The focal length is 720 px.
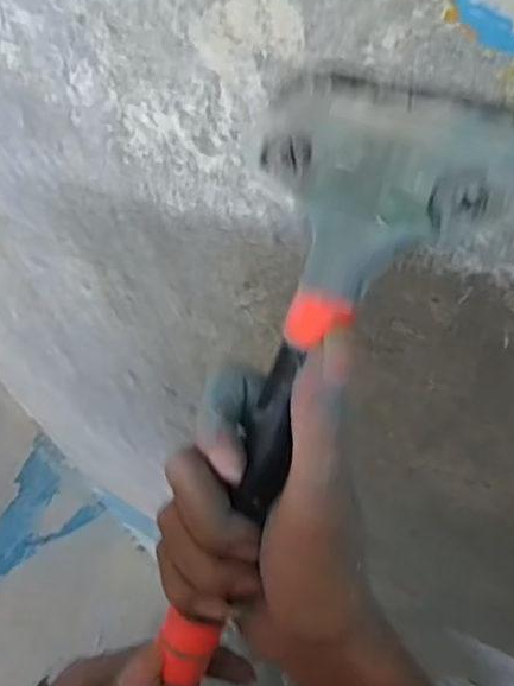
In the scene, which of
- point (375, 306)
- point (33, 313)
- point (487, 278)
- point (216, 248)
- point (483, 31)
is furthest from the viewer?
point (33, 313)

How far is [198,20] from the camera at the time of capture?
26.4cm

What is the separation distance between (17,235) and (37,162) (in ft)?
0.41

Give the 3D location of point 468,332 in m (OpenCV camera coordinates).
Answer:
(0.093, -0.004, 0.315)

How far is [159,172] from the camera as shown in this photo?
0.36 m

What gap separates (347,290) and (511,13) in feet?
0.30

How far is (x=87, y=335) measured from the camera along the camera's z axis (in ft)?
2.03

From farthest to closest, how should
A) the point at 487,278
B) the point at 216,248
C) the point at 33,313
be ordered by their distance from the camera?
the point at 33,313, the point at 216,248, the point at 487,278

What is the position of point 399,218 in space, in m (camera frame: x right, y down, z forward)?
(0.044, -0.038, 0.224)

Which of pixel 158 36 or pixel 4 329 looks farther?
pixel 4 329

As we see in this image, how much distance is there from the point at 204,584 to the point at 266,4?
0.20 m

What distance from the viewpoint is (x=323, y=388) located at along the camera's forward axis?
238 millimetres

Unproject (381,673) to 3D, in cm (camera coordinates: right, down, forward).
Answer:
(4.7, 12.4, 26.1)

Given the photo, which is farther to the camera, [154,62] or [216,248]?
[216,248]

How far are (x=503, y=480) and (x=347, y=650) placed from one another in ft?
0.65

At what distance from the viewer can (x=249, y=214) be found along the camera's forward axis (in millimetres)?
340

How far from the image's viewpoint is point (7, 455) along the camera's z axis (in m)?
1.04

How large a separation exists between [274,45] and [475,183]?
0.283 ft

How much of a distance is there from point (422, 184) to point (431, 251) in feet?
0.23

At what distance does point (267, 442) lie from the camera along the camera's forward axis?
25.7cm

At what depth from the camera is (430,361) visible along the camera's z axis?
1.151 ft

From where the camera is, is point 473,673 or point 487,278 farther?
point 473,673

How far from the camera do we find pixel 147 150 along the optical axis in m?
0.35
